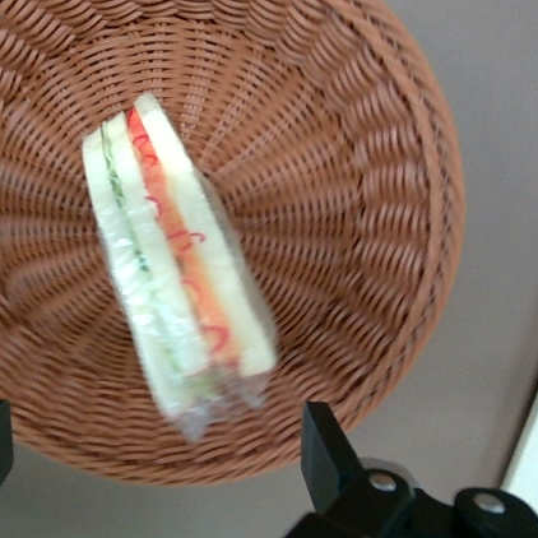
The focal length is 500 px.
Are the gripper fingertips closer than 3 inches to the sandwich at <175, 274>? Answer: Yes.
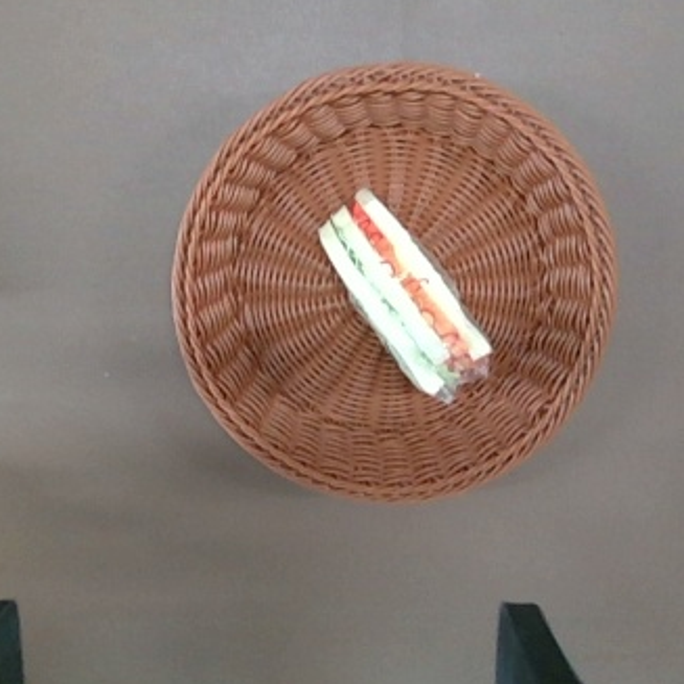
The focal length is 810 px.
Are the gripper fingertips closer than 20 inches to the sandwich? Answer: Yes.
